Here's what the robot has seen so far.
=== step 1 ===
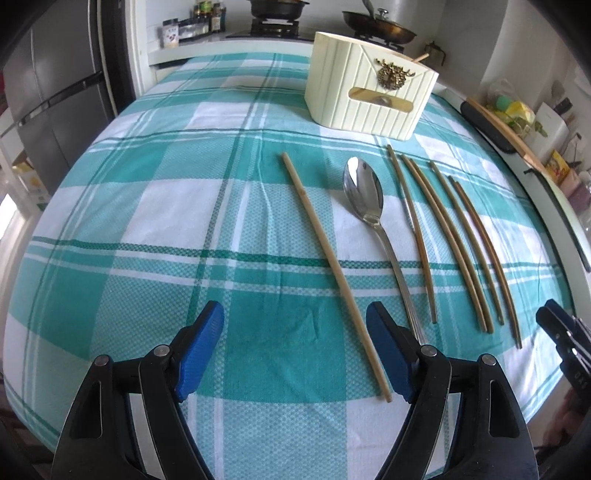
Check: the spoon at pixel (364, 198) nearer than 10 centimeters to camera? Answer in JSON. {"estimate": false}
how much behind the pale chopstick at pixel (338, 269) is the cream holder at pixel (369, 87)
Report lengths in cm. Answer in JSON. {"estimate_cm": 6.1}
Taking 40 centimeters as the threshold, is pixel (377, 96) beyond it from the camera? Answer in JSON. {"estimate": false}
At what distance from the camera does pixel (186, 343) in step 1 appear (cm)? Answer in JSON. {"estimate_cm": 7.8}
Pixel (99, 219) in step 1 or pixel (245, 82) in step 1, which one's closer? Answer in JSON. {"estimate": "pixel (99, 219) in step 1"}
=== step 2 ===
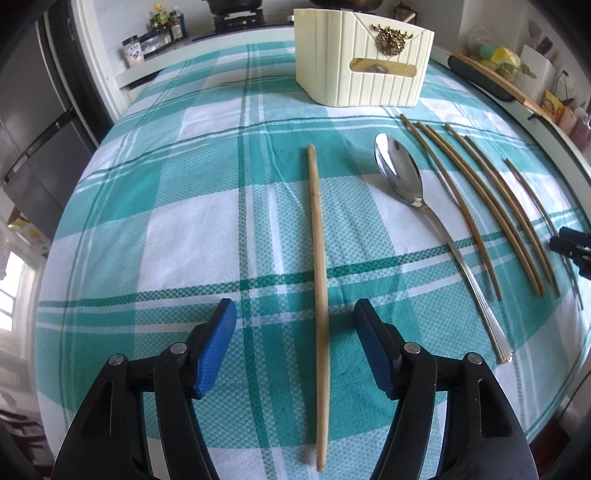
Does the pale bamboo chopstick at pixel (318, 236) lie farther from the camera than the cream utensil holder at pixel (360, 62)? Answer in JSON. {"estimate": false}
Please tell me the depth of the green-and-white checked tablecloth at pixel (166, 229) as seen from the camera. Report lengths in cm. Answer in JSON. {"estimate_cm": 15.5}
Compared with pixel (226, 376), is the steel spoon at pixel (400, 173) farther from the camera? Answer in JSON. {"estimate": true}
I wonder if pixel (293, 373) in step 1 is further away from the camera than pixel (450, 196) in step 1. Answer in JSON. {"estimate": false}
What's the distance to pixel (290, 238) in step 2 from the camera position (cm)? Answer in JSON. {"estimate_cm": 14.7}
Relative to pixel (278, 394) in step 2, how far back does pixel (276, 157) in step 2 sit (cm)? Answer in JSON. {"estimate_cm": 8.9}
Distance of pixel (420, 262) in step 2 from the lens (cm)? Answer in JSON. {"estimate_cm": 13.4}
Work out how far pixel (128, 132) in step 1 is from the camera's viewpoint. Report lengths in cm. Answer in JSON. {"estimate_cm": 23.9}
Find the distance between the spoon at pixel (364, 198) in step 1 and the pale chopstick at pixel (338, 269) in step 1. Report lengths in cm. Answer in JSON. {"estimate_cm": 7.2}
